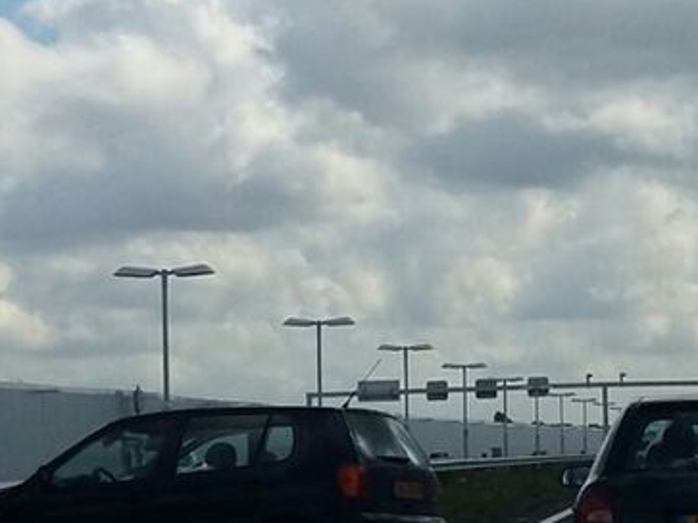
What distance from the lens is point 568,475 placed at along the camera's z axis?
1464 cm

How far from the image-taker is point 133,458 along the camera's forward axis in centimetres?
1763

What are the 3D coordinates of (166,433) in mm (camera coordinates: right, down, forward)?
(-1302, 1237, 17650)

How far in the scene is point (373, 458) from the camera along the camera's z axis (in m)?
17.9

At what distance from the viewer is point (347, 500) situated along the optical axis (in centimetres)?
1735

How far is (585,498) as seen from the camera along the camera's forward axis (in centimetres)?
1315

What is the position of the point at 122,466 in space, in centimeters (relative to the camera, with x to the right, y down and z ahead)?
(-161, 147, 1761)

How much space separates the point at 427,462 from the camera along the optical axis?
63.8 feet

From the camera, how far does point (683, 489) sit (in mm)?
12848

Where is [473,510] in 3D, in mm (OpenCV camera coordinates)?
(2114, 4222, 41010)

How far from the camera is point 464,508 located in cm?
4115

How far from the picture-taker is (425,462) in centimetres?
1917
